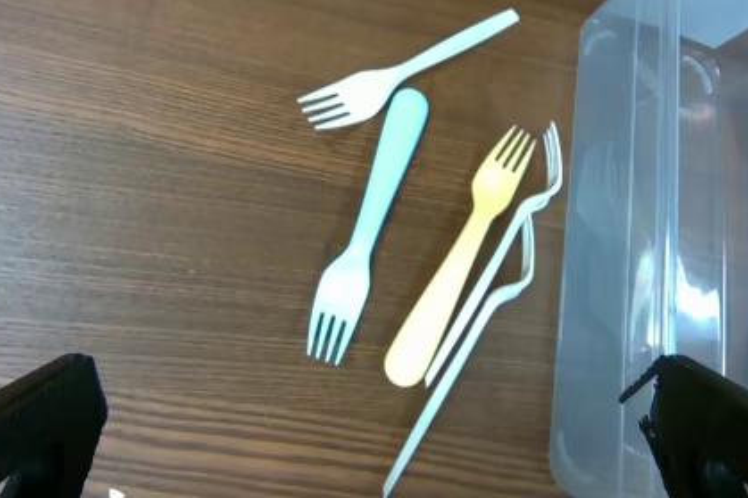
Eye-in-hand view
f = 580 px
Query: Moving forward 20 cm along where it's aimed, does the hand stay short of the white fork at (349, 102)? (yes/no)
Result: yes
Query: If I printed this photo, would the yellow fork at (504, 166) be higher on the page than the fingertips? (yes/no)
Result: yes
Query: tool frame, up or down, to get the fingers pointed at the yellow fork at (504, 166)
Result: down
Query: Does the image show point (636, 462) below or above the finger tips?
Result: below
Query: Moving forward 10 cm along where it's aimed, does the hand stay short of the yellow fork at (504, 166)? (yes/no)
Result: yes
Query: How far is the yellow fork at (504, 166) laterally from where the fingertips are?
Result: 7.5 cm to the right
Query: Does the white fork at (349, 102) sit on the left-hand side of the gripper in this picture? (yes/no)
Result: yes
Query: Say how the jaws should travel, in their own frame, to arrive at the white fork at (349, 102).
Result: 1.6 cm to the left, 3.4 cm down and 24.3 cm forward
